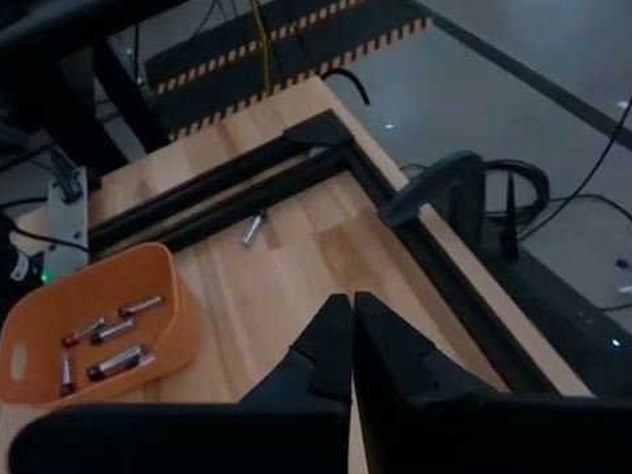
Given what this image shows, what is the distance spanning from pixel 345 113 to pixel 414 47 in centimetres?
191.8

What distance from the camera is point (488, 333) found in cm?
30.2

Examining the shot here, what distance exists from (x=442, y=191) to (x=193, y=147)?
1.054ft

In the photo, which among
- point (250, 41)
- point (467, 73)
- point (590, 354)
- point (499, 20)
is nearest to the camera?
point (590, 354)

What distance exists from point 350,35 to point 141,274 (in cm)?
232.6

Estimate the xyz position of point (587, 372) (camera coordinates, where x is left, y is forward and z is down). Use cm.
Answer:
(-37.9, 61.7, 18.9)

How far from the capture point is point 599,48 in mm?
1832

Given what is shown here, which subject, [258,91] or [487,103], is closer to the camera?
[487,103]

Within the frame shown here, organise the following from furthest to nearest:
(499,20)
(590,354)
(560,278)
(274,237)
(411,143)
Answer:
(499,20) → (411,143) → (560,278) → (590,354) → (274,237)

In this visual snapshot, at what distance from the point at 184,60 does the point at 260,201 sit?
2514 mm

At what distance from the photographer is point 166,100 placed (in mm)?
2355

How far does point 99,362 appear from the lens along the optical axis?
1.206ft

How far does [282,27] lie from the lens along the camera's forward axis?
2.644 m

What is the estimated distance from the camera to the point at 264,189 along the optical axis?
1.427 ft

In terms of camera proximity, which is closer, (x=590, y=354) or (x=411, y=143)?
(x=590, y=354)

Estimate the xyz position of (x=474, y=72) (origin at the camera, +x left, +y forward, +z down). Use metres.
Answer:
(-0.696, 1.939, -0.725)

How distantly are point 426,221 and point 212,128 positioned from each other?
32.3 cm

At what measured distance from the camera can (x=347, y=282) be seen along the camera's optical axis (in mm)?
370

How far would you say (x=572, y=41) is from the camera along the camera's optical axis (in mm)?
1898

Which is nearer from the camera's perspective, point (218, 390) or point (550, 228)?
point (218, 390)

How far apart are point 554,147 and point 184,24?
2.577 m

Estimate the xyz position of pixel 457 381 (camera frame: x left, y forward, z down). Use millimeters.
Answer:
(-21, 64, 21)

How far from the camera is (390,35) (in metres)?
2.289
